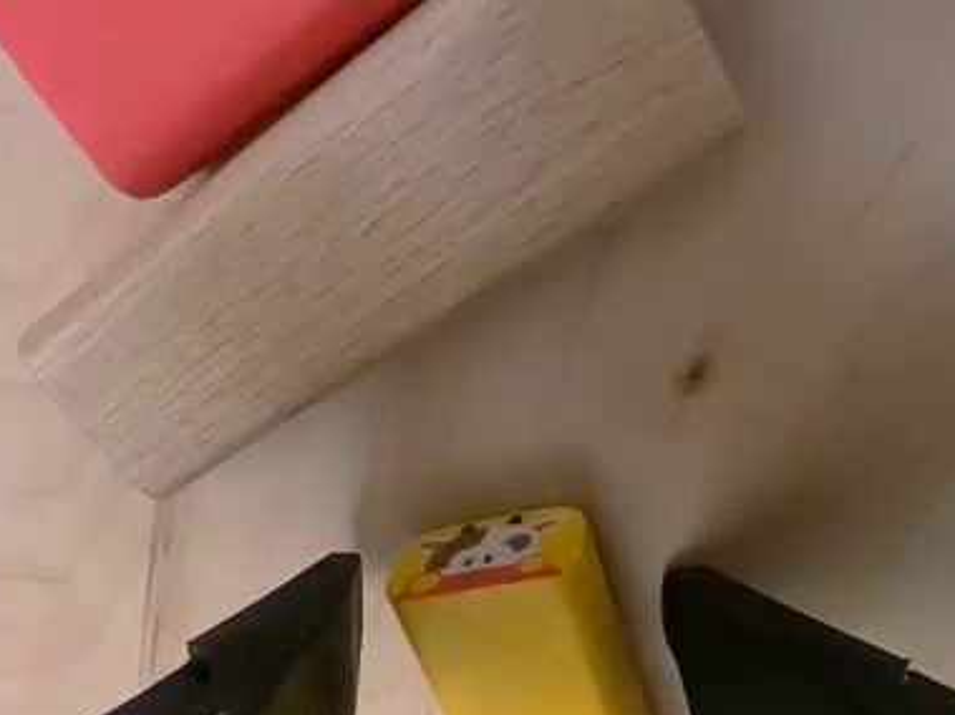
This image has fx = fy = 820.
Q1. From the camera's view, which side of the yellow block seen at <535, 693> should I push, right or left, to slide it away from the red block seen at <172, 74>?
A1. left

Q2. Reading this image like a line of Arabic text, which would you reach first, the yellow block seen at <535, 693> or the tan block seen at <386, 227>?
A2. the yellow block

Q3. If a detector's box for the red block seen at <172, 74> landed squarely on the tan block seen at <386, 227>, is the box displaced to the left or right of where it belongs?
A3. right

